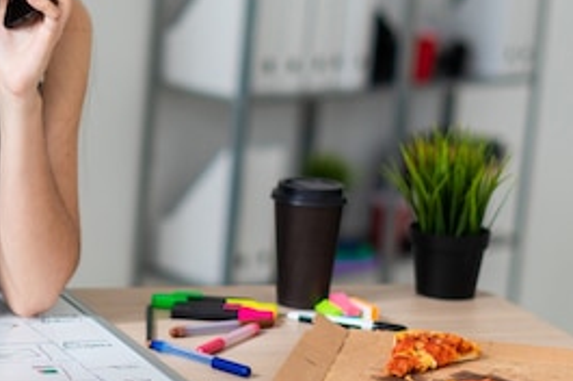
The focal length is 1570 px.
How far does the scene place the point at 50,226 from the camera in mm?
1866

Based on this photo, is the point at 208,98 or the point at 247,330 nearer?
the point at 247,330

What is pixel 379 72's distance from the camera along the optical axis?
4.02 m

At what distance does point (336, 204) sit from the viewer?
1971mm

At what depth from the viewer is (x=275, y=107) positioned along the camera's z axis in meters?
4.13

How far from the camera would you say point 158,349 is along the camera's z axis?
5.58 feet

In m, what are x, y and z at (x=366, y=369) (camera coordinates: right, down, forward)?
(0.08, 0.19, 1.66)

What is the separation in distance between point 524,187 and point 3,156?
2.67 meters

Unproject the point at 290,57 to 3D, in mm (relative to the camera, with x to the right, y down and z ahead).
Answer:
(10, -314, 3727)

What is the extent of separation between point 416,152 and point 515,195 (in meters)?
2.39

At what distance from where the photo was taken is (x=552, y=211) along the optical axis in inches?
192

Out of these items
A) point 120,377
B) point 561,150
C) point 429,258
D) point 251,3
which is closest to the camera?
point 120,377

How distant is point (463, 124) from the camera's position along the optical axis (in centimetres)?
462

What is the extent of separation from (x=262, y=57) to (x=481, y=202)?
5.39ft

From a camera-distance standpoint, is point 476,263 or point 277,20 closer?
point 476,263

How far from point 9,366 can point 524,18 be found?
2.89m

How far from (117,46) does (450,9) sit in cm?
102

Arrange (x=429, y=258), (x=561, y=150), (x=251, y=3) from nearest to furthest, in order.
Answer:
1. (x=429, y=258)
2. (x=251, y=3)
3. (x=561, y=150)

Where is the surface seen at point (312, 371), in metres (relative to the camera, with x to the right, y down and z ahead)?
(0.03, 0.18, 1.63)

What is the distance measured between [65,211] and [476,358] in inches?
21.2

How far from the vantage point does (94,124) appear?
3.77 meters

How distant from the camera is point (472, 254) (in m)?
2.06
